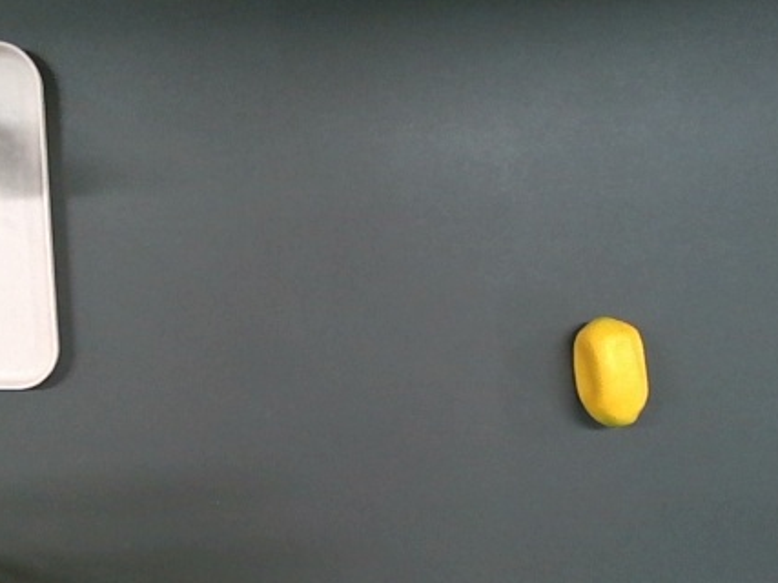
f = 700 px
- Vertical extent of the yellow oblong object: 0.039 m
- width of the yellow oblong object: 0.050 m
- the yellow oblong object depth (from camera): 0.513 m
